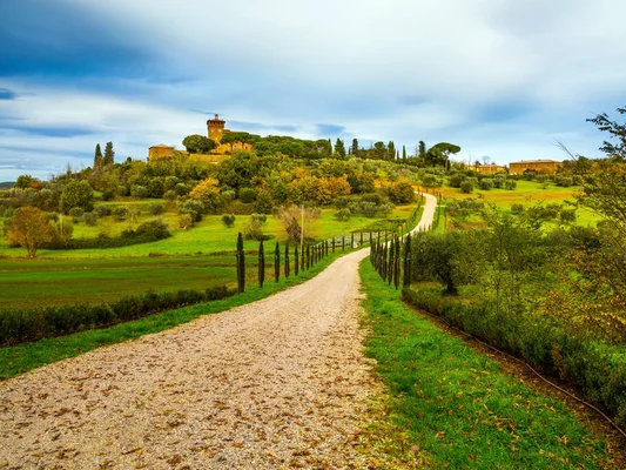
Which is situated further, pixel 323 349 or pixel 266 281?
pixel 266 281

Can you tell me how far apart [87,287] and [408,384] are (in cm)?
2595

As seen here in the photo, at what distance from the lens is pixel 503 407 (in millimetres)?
6420

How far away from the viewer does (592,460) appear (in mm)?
4931

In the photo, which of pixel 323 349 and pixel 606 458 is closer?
pixel 606 458

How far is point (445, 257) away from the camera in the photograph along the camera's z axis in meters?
31.4

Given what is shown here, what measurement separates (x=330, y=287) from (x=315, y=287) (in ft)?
3.52

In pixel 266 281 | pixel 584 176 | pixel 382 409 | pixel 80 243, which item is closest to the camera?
pixel 382 409

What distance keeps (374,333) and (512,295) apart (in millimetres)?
4689

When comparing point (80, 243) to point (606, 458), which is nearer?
point (606, 458)

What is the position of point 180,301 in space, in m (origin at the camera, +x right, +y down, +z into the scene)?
(-6.00, 3.01, 18.32)

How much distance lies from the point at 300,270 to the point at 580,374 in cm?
3617

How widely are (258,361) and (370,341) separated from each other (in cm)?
375

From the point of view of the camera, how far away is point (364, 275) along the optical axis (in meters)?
36.9

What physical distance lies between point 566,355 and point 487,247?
7110 millimetres

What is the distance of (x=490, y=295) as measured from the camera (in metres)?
14.4

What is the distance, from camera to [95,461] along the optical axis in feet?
17.1

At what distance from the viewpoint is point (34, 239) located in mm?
60878

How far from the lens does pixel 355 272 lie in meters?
40.6

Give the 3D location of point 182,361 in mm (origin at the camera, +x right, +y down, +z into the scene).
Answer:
(-3151, 3056, 9793)

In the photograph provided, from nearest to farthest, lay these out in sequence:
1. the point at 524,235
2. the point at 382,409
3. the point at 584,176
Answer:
1. the point at 382,409
2. the point at 584,176
3. the point at 524,235

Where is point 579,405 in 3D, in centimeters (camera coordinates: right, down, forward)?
(420, 269, 636)

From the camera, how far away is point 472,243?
16661mm
